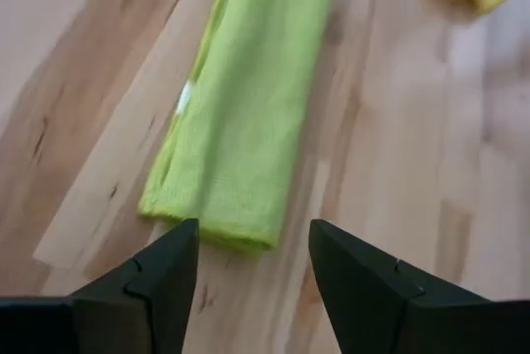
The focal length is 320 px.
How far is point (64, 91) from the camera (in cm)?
16.6
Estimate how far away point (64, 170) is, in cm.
15.7
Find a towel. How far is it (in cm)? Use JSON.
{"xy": [219, 181], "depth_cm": 16.6}
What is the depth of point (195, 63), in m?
0.19
